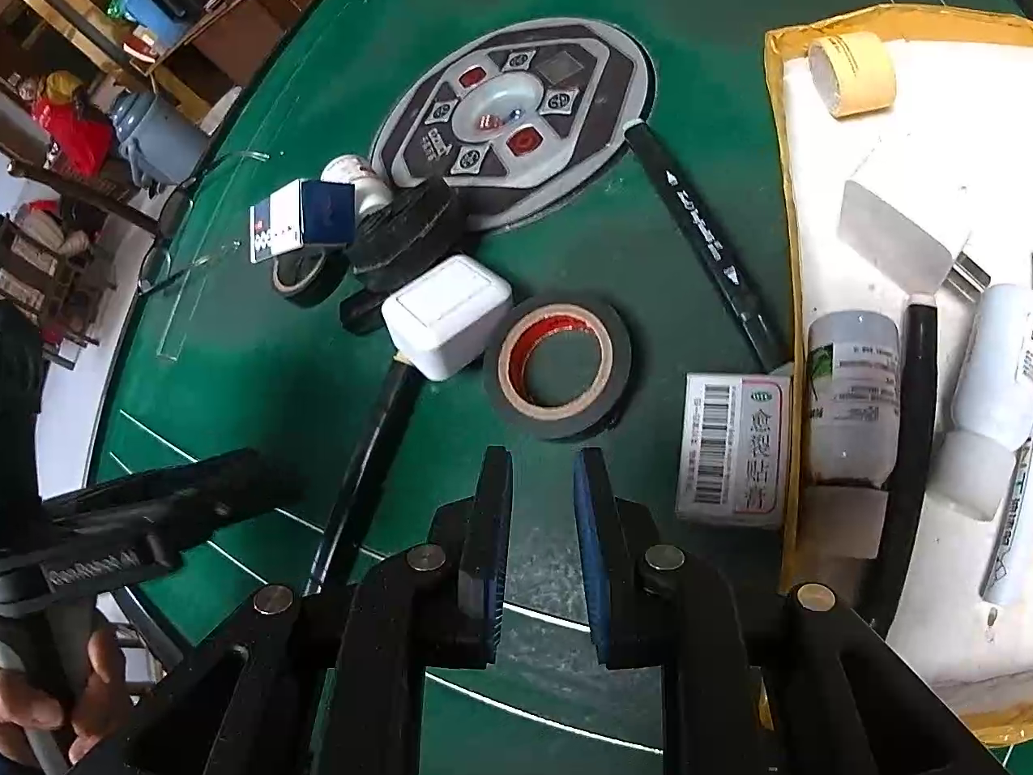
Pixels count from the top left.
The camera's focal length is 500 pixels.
Quick check: width of the white box located at (443,317)?

5.3 centimetres.

What distance is the white box located at (443,317) from the camera at?

20.2 centimetres.

